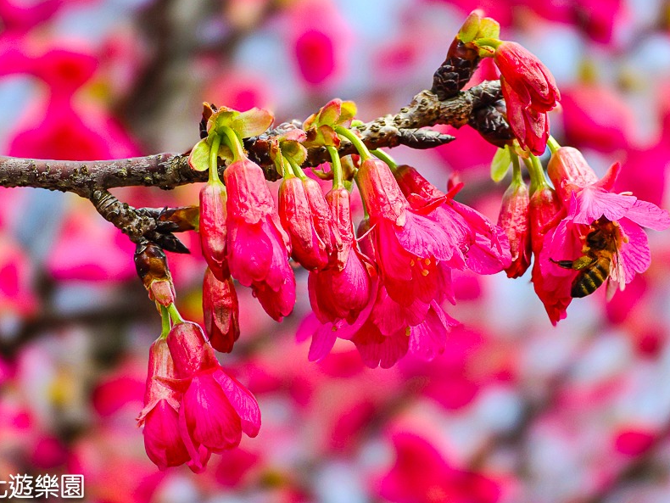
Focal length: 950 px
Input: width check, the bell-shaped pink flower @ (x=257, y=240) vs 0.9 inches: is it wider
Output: nope
